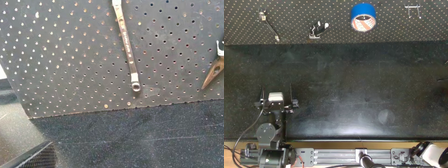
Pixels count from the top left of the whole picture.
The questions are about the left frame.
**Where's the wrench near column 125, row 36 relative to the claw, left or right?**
The lateral correction needed for the wrench near column 125, row 36 is to the left.

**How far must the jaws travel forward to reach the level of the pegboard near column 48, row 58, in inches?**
Projected onto the approach axis, the distance from the fingertips to the pegboard near column 48, row 58 comes to 10.3 in.

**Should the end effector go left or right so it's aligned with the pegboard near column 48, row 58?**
Relative to the gripper, the pegboard near column 48, row 58 is on the left.

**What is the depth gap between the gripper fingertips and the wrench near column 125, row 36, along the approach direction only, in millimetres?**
The forward distance from the fingertips along the gripper's axis to the wrench near column 125, row 36 is 243 mm.

